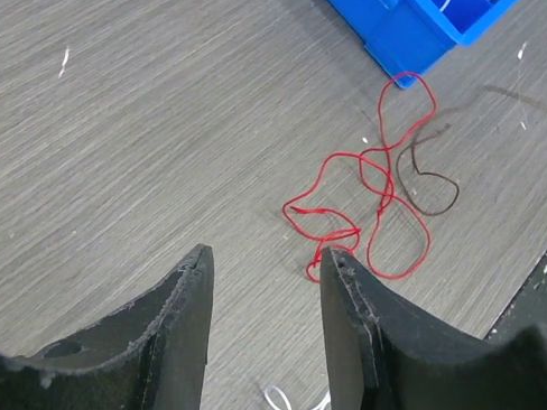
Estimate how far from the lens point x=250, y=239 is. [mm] 358 millimeters
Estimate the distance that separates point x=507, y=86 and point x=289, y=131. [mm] 252 millimeters
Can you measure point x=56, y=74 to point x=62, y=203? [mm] 94 millimeters
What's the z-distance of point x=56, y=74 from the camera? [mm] 341 millimeters
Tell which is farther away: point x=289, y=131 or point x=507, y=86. Point x=507, y=86
